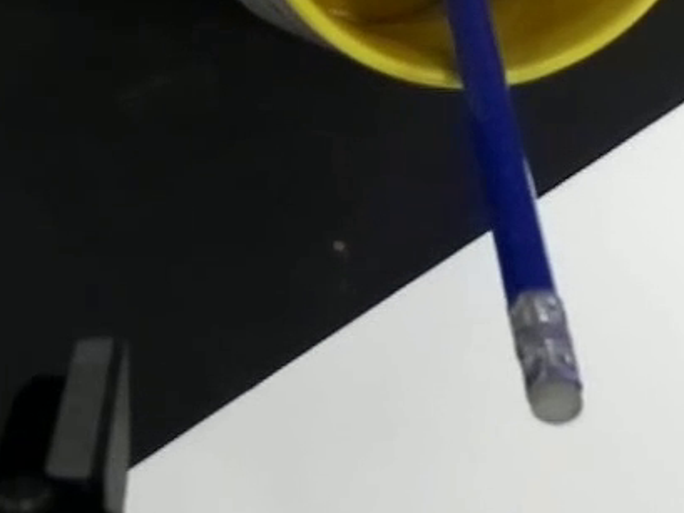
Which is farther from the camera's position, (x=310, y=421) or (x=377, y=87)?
(x=310, y=421)

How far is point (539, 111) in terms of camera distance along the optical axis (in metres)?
0.303

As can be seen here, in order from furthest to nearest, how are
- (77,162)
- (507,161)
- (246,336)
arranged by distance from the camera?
(246,336)
(77,162)
(507,161)

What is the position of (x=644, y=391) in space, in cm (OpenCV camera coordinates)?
(8.3, 3.8, 33.1)

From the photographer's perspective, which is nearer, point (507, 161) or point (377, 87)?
point (507, 161)

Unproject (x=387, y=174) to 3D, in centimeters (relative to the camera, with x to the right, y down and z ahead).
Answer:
(1.1, -2.1, 29.8)

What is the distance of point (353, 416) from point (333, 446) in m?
0.010

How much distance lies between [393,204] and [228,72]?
2.19 inches

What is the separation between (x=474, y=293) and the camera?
1.026 ft

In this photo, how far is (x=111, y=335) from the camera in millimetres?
293

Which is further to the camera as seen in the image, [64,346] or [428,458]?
[428,458]

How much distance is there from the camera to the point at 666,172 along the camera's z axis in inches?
12.41

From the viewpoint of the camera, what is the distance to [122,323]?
293 millimetres

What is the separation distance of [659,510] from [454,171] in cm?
12.0

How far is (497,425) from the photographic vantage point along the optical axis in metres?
0.325

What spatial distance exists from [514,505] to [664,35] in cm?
13.4

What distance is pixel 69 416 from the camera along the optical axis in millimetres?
132

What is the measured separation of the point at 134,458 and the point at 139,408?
1.5 centimetres

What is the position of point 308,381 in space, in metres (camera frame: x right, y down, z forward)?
(-0.010, 0.034, 0.309)

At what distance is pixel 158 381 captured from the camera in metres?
0.299

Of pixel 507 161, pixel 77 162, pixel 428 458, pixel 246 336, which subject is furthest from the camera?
pixel 428 458

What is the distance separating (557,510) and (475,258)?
0.080 metres

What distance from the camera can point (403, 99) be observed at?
0.294 meters
